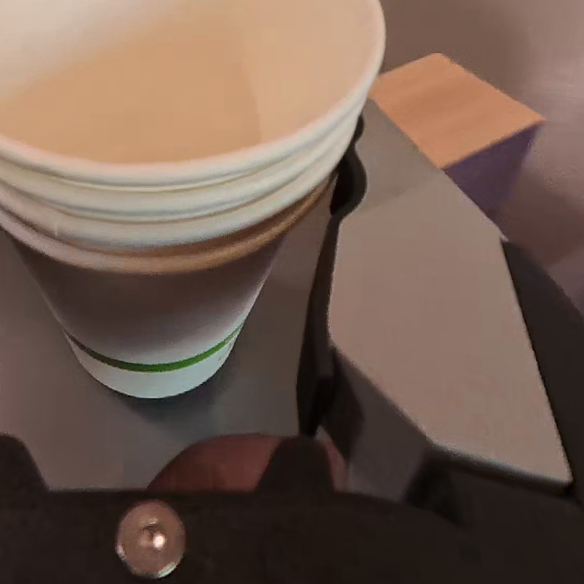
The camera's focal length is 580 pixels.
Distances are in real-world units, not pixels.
Between the spot at pixel <521, 62> and the spot at pixel <35, 244>, the distance is 30.7 centimeters.
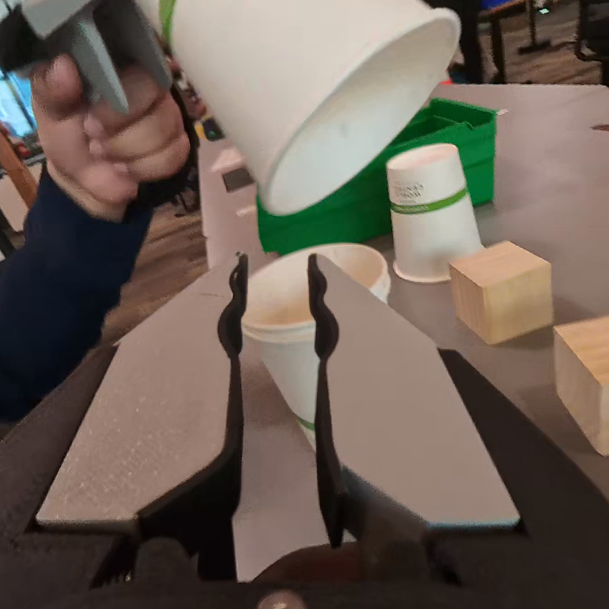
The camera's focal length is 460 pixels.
Between the spot at pixel <603, 544> and the spot at pixel <84, 482>, the distance is 7.2 centimeters.
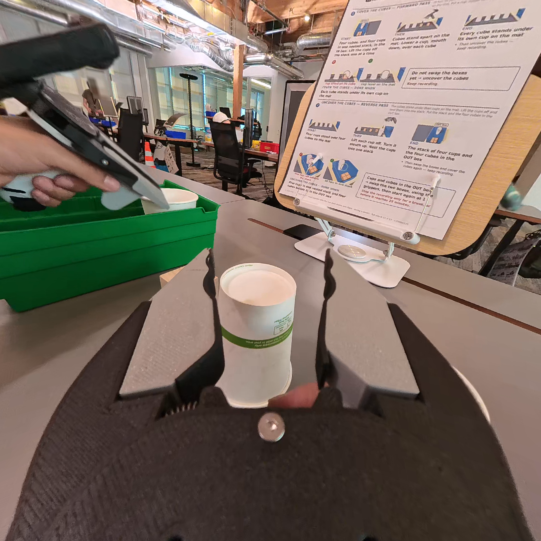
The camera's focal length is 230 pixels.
Between the spot at pixel <254, 322> and the printed instruction sheet at <410, 117>, the distance is 38.5 centimeters.
